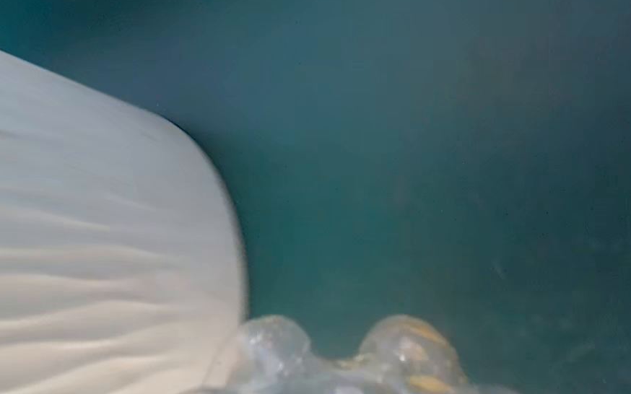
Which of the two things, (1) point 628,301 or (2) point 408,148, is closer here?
(1) point 628,301

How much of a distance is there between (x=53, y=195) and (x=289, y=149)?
0.111 meters

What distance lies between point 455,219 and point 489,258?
0.067 feet

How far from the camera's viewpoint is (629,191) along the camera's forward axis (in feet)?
0.557

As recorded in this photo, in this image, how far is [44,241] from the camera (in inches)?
6.44

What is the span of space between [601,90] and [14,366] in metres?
0.215

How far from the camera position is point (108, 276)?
0.181 m

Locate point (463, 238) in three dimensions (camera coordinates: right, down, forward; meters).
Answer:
(0.061, 0.016, 0.198)

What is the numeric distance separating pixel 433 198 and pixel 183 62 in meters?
0.175

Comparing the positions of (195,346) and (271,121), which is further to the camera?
(271,121)

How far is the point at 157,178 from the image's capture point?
227mm

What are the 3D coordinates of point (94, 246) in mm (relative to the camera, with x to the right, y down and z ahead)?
(-81, 17, 180)

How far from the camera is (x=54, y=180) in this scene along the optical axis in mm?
178

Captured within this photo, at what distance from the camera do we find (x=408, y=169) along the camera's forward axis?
21.3 cm

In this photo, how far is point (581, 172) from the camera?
178mm

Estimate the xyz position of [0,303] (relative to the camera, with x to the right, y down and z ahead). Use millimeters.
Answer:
(-94, 30, 145)

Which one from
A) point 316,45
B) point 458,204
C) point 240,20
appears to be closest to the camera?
point 458,204

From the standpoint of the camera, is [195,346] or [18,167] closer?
[18,167]

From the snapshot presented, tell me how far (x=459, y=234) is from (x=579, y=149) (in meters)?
0.053

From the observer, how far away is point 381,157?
0.722ft

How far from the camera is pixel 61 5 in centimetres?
37.3

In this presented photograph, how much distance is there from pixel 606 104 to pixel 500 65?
1.63 inches

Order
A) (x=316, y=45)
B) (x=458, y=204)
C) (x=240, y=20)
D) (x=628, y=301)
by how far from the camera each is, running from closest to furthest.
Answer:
(x=628, y=301), (x=458, y=204), (x=316, y=45), (x=240, y=20)
